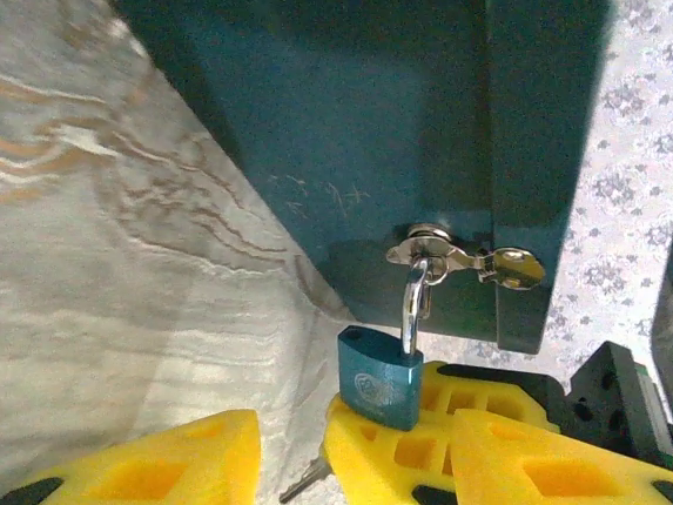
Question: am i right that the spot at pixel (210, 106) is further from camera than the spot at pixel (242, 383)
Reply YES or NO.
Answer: NO

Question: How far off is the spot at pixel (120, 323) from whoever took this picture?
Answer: 0.085 m

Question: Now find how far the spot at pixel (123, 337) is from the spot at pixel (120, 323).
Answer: 0.003 m

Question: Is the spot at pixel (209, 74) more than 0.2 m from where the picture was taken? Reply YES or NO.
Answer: NO

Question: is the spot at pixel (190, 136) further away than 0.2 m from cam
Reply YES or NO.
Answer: NO

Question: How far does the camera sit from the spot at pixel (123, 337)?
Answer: 0.085 m

